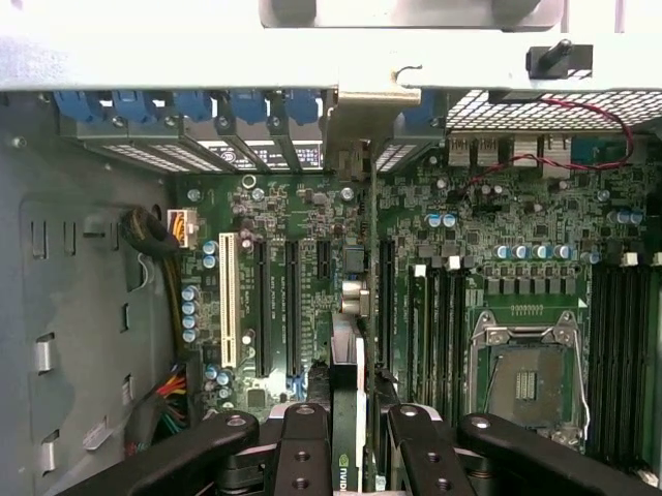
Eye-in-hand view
<question>Please tell me whether the motherboard located at (x=497, y=222) or the gpu located at (x=350, y=408) is farther from the camera.</question>
<answer>The motherboard</answer>
<question>Tell me how far it is between the gpu located at (x=350, y=408) and the motherboard located at (x=497, y=222).</question>
<answer>About 0.189 metres</answer>
<question>The spot at (x=99, y=315): more than 0.3 metres from the lens or not?</question>
<answer>No</answer>
<question>What's the depth of the spot at (x=438, y=477) in this frame?</question>
<answer>About 0.076 metres</answer>
<question>Report the depth value at the spot at (x=603, y=85).</question>
<answer>About 0.117 metres</answer>
<question>So how far is the spot at (x=99, y=315) from the spot at (x=142, y=407)?</question>
<answer>About 0.060 metres</answer>
<question>From where this photo was taken, how far away is the spot at (x=199, y=116)?</question>
<answer>About 0.150 metres</answer>
<question>I'd like the distance from the camera to the spot at (x=142, y=407).</question>
<answer>About 0.215 metres</answer>
